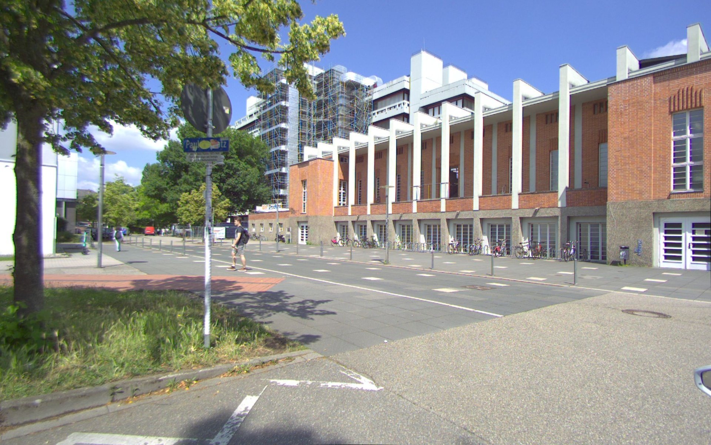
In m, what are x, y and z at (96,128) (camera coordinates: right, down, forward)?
(-2.84, -1.01, 3.95)

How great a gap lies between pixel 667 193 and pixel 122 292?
71.0 ft

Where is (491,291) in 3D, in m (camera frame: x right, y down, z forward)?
(3.42, 1.64, 9.35)

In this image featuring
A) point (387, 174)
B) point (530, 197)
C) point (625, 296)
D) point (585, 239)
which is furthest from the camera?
point (387, 174)

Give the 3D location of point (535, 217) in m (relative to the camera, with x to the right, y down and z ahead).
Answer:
(11.68, -0.48, 24.00)

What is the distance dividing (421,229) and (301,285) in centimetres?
2308

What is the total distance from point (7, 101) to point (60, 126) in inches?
32.3

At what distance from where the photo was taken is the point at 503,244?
959 inches

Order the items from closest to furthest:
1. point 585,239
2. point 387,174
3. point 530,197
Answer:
point 585,239
point 530,197
point 387,174

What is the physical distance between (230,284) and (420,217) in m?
24.0

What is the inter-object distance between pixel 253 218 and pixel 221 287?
50.6 m

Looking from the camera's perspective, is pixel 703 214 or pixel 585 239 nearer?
pixel 703 214

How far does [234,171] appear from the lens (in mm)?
62604

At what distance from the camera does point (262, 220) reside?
2152 inches

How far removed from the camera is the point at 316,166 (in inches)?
1539

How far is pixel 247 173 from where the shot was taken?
61.0 metres

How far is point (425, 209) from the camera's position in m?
30.3

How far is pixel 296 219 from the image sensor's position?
4225 cm

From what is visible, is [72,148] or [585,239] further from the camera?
[585,239]

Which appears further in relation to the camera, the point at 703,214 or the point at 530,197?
the point at 530,197

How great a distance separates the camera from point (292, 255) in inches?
868

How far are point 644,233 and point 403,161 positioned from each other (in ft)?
70.0

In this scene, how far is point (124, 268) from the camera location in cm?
1192
